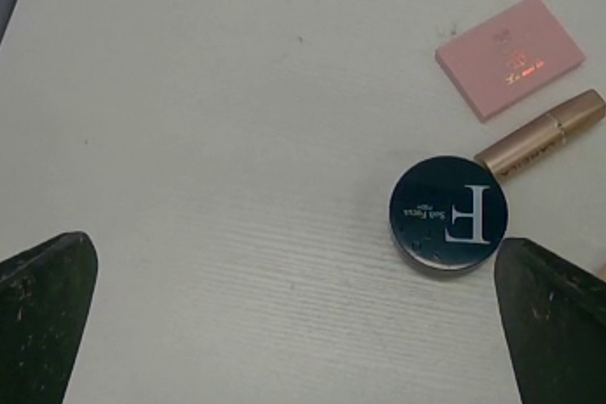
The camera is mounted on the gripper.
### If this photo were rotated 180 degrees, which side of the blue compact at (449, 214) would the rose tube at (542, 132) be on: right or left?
Left

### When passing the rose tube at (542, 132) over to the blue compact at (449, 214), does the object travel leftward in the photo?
Yes

